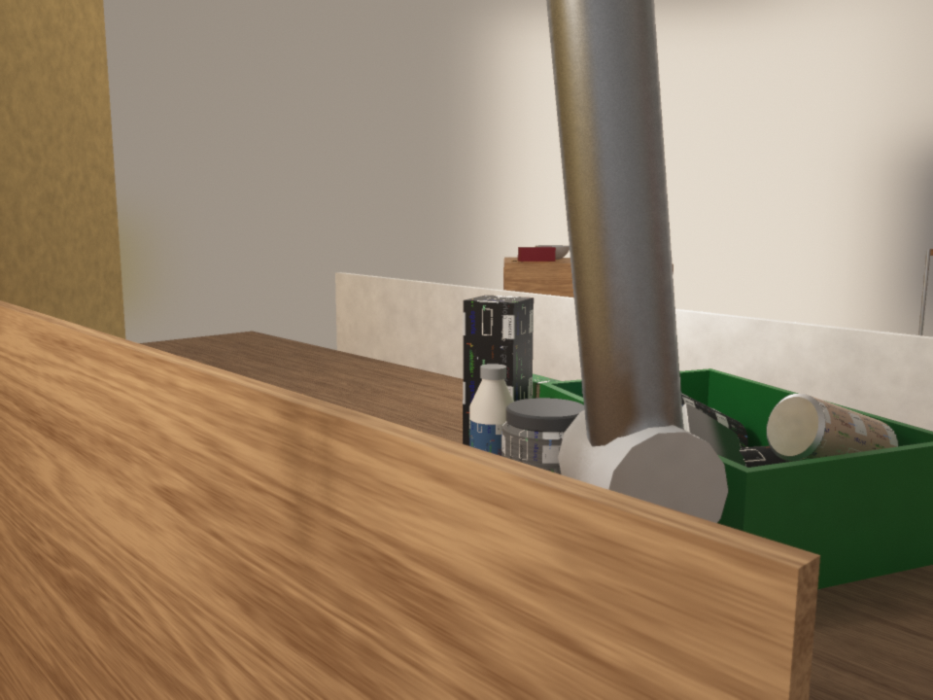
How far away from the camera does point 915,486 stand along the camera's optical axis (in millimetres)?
784

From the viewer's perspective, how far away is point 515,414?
0.794 meters

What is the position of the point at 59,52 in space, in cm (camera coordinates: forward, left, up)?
(478.1, 230.3, 168.7)

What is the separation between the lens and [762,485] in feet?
2.340

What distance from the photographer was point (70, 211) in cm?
491.8

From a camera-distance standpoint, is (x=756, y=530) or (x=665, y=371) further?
(x=756, y=530)

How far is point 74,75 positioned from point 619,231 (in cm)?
518.5

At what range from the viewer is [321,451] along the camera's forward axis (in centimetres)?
62.9

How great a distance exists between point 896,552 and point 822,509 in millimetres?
110

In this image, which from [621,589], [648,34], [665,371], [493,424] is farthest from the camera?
[493,424]

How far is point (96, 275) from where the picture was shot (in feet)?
17.193

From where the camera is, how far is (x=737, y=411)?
1089 millimetres

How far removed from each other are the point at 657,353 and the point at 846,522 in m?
0.280

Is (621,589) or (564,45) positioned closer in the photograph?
(621,589)

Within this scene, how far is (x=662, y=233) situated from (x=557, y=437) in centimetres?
23.6

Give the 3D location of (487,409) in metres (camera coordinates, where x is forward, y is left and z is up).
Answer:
(0.961, -0.024, -0.068)

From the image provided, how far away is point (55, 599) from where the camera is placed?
1200 millimetres

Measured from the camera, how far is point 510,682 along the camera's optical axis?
19.76 inches

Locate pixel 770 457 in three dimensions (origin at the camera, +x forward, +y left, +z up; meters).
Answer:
(0.928, -0.334, -0.118)

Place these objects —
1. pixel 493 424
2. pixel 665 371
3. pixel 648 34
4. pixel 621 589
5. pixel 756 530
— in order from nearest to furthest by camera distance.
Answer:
pixel 621 589, pixel 648 34, pixel 665 371, pixel 756 530, pixel 493 424

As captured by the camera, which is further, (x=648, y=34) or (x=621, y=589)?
(x=648, y=34)

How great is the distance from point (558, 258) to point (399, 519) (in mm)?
2503

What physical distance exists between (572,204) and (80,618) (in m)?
0.903
